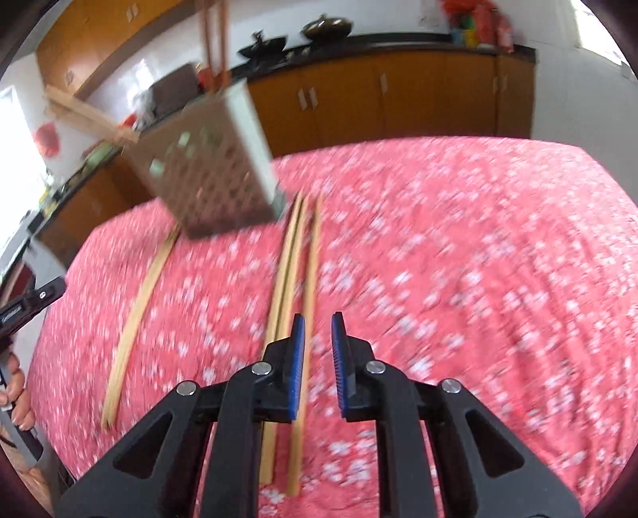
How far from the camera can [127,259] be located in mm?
299

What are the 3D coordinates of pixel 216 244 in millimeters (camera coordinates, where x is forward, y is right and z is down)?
(258, -114, -16)

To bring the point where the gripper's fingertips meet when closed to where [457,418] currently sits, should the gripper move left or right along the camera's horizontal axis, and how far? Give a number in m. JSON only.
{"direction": "right", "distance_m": 0.037}

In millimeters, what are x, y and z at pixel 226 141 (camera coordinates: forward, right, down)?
(185, -80, -101)

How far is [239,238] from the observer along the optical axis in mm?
254

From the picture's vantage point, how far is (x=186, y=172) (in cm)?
20.5

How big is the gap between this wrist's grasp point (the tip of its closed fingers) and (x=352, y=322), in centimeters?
4.0

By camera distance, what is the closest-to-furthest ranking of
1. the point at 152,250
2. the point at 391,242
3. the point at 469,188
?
the point at 391,242
the point at 469,188
the point at 152,250

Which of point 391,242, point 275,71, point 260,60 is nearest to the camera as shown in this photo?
point 391,242

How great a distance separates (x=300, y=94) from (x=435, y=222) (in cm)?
122.2

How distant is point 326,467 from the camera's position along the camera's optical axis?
4.03 inches

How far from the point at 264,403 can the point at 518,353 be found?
0.505 ft

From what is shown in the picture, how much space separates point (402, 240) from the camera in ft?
0.656

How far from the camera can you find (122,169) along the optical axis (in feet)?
4.153

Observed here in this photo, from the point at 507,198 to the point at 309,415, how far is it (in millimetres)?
277

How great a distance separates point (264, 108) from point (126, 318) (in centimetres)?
127.3

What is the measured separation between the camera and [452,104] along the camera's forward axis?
1072 mm

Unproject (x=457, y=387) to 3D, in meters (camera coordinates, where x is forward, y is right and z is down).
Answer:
(0.061, 0.044, 0.041)

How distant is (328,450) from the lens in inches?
4.31

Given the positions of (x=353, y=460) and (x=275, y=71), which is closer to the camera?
(x=353, y=460)

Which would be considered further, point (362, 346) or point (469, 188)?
point (469, 188)

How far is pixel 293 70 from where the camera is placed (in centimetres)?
97.9

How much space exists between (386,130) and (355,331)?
1395mm

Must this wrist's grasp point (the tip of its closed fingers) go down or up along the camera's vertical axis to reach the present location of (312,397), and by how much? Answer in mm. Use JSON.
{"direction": "down", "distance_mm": 48}

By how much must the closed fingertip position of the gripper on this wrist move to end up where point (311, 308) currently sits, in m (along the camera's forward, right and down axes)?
(0.046, -0.006, -0.001)

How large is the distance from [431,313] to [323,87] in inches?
51.03

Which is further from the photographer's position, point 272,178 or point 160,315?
point 272,178
